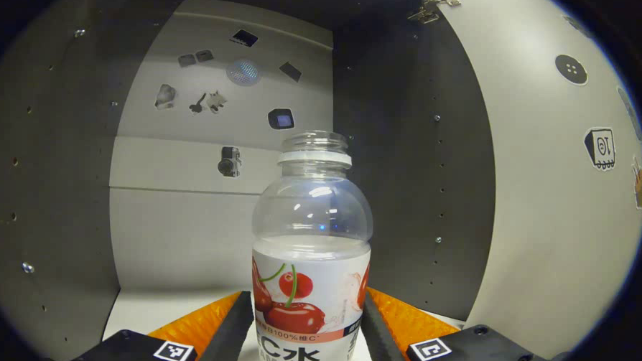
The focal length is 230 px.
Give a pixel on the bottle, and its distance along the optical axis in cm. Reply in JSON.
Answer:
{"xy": [309, 272], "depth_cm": 9.7}

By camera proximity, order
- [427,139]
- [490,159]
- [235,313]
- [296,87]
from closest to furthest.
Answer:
[235,313] → [490,159] → [427,139] → [296,87]

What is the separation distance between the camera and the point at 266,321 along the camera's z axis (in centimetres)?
10.1

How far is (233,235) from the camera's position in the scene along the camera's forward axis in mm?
317

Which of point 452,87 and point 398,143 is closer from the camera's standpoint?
point 452,87

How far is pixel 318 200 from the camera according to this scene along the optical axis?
0.113 meters

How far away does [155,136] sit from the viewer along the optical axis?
10.19 inches

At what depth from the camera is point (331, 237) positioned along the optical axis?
4.21 inches

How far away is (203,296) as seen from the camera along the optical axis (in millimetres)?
252

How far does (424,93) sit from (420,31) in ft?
0.428

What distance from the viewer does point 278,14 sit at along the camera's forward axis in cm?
39.6

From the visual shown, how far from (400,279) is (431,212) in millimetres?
111

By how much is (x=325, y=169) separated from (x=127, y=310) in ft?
0.944

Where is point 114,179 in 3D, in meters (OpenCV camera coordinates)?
(-0.276, -0.005, 0.216)

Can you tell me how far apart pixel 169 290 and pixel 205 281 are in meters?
0.062

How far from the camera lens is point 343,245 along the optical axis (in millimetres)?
107

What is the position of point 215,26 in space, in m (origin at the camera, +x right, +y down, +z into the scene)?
(-0.193, -0.345, 0.315)
